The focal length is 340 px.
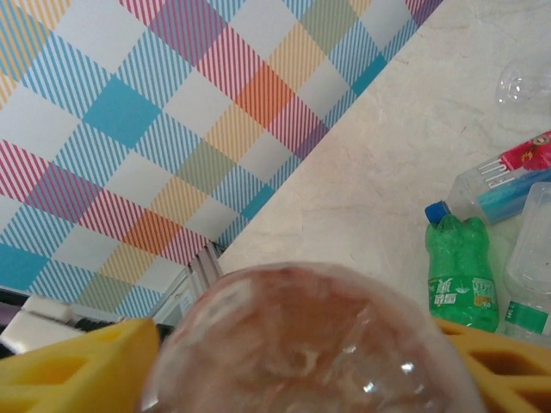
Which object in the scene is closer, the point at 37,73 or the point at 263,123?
the point at 37,73

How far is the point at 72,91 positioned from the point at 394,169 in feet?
1.615

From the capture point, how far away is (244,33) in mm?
549

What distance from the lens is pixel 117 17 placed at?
471mm

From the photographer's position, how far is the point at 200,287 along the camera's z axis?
0.693 metres

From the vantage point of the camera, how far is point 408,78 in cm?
56.6

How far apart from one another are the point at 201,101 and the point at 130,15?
0.159 meters

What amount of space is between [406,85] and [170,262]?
0.579 m

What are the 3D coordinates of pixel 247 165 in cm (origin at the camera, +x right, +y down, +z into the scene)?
(-4.8, -8.5, 68.2)

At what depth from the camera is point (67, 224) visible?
600mm

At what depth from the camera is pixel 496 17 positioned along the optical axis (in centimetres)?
50.2

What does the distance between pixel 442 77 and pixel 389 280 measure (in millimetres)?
330

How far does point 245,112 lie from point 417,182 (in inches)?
12.76

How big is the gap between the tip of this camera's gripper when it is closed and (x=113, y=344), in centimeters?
4.1

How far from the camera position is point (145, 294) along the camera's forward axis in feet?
2.477

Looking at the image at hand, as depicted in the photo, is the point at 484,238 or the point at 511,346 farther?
the point at 484,238

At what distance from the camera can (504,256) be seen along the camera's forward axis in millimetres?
358

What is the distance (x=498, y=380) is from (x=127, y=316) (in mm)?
829

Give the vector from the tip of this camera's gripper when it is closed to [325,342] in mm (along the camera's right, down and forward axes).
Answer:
(9, -8, -25)

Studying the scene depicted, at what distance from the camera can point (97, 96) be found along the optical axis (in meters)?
0.513

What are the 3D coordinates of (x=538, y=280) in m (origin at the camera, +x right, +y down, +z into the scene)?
(0.234, 0.064, 0.294)

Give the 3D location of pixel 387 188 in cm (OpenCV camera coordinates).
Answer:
(17.1, -2.8, 49.8)

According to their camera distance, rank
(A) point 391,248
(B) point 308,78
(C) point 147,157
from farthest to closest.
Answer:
1. (B) point 308,78
2. (C) point 147,157
3. (A) point 391,248

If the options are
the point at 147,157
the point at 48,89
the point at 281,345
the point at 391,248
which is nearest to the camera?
the point at 281,345

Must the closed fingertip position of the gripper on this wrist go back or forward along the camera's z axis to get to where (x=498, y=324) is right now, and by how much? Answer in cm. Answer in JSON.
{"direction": "forward", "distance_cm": 22.4}

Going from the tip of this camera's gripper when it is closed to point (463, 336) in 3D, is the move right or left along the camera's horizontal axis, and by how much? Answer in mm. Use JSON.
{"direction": "right", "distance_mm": 42}

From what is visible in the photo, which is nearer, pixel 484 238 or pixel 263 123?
pixel 484 238
